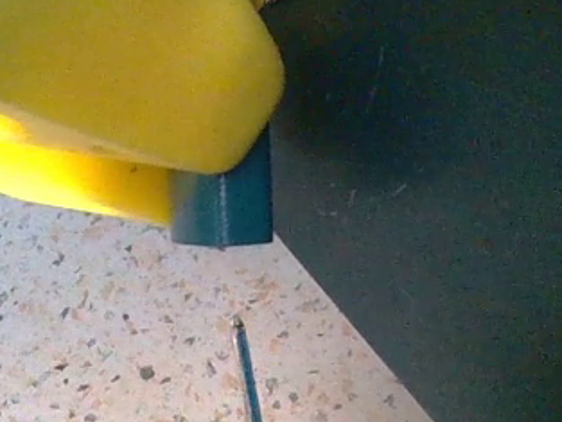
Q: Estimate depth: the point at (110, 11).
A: 7.0 cm.
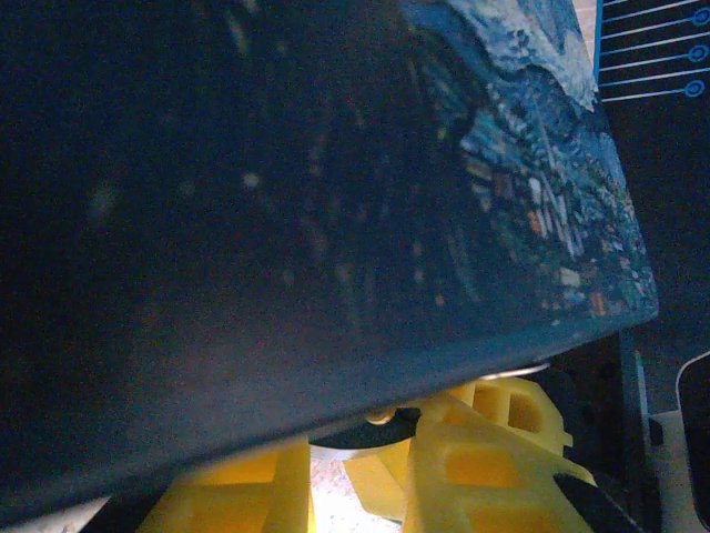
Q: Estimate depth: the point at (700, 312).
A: 51.6 cm.
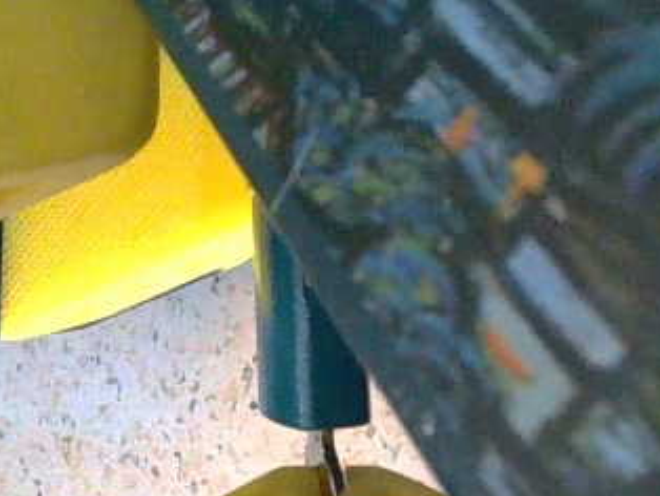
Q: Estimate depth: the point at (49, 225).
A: 13.0 cm.
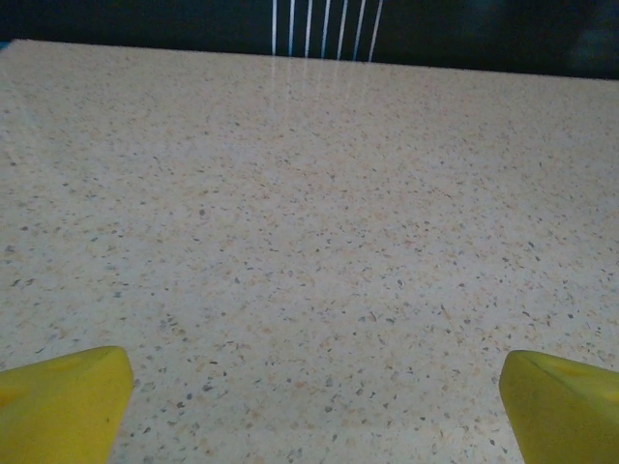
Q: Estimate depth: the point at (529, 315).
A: 20.4 cm.
